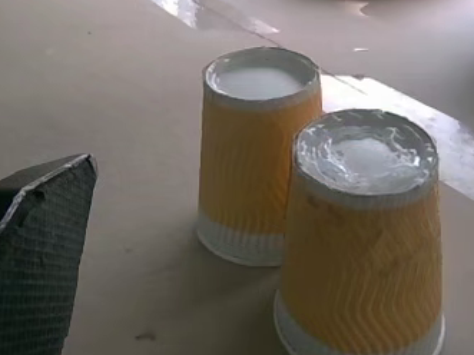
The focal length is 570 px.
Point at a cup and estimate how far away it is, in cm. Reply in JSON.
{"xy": [261, 92], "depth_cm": 24.0}
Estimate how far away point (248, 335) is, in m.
0.222
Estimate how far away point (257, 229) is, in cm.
25.5
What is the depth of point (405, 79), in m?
0.420
